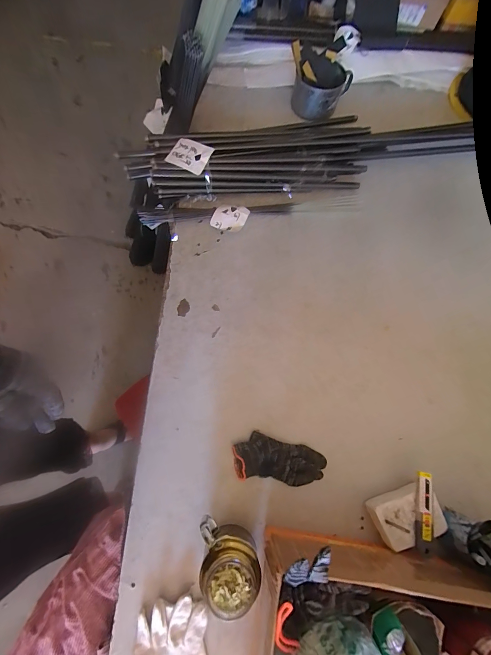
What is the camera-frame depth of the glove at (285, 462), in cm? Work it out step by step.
Edges: (232, 452), (326, 464)
Real size across the line of sight ≈ 17.8 cm
Size in the image = √((326 - 232)² + (464 - 452)²) = 95 px
Focal length ≈ 290 px
Distance = focal length · real size / size in the image = 290 · 17.8 / 95 = 54.3 cm
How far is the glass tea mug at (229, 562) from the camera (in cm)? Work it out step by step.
Edges: (231, 524), (229, 621)
Real size across the line of sight ≈ 15.0 cm
Size in the image = √((231 - 229)² + (621 - 524)²) = 97 px
Distance = focal length · real size / size in the image = 290 · 15.0 / 97 = 44.8 cm
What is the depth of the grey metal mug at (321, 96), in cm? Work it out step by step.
Edges: (292, 89), (348, 89)
Real size across the line of sight ≈ 15.9 cm
Size in the image = 348 - 292 = 56 px
Distance = focal length · real size / size in the image = 290 · 15.9 / 56 = 82.3 cm
